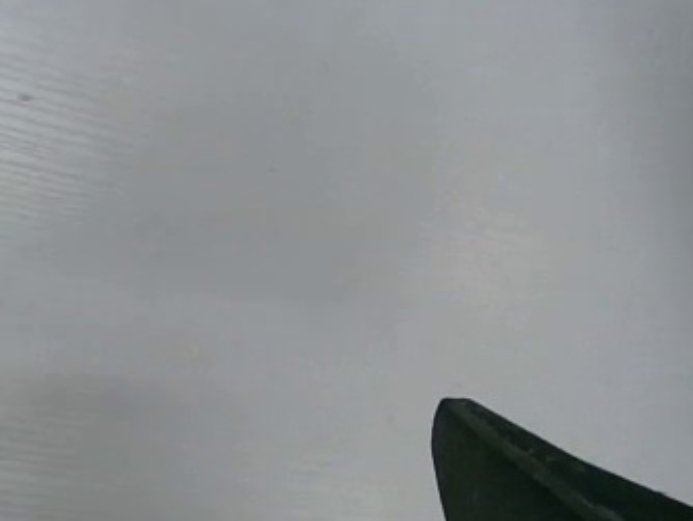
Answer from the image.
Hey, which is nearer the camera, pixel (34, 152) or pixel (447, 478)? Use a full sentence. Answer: Of pixel (34, 152) and pixel (447, 478), the shallower in depth is pixel (447, 478).
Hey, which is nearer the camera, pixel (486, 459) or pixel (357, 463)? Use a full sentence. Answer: Of pixel (486, 459) and pixel (357, 463), the shallower in depth is pixel (486, 459).
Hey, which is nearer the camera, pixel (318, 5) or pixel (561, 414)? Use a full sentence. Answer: Of pixel (318, 5) and pixel (561, 414), the shallower in depth is pixel (318, 5).
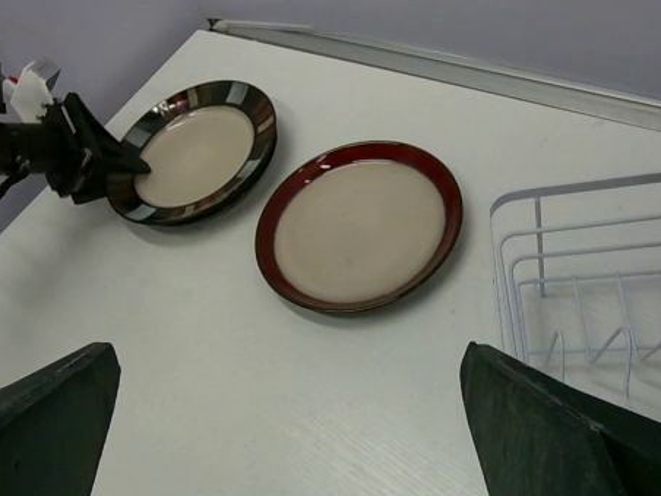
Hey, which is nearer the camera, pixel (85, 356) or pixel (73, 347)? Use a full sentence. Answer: Of pixel (85, 356) and pixel (73, 347), the shallower in depth is pixel (85, 356).
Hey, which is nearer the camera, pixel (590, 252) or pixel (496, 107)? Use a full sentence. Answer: Of pixel (590, 252) and pixel (496, 107), the shallower in depth is pixel (590, 252).
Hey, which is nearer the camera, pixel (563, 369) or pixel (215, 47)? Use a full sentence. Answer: Of pixel (563, 369) and pixel (215, 47), the shallower in depth is pixel (563, 369).
